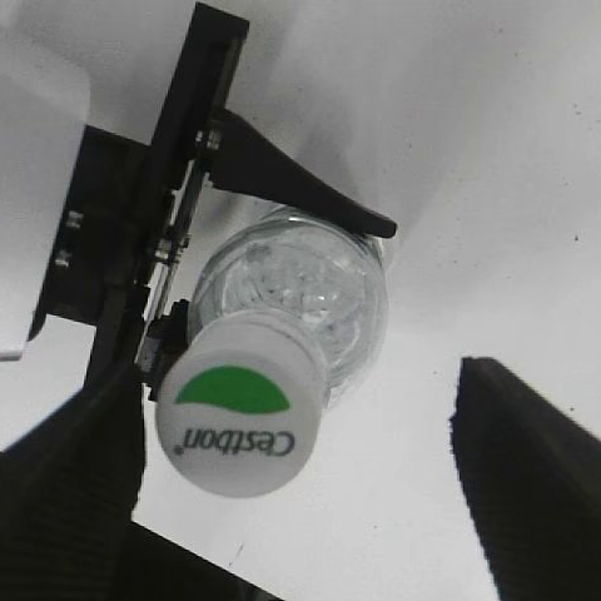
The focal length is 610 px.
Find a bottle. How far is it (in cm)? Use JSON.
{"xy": [311, 313], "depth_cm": 17.0}
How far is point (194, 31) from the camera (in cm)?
19.6
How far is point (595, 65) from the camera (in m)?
0.260
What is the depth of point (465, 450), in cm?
11.4
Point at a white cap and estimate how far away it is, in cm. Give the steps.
Pixel: (242, 400)
Edges: (216, 492), (265, 311)
Size in pixels = √((265 - 216)² + (492 - 311)²) = 188 px
Real size ≈ 3.6 cm
Depth = focal length · real size / size in pixels = 610 · 3.6 / 188 = 11.7 cm
